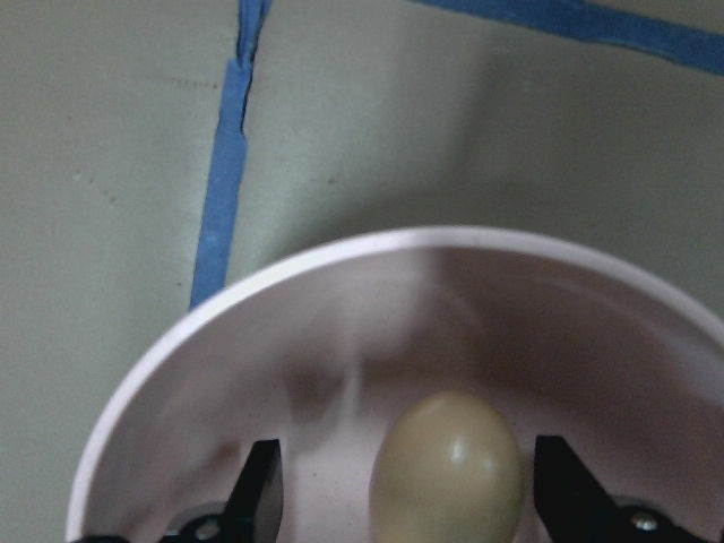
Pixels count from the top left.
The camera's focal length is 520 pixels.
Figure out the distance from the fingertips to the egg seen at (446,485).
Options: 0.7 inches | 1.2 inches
1.2 inches
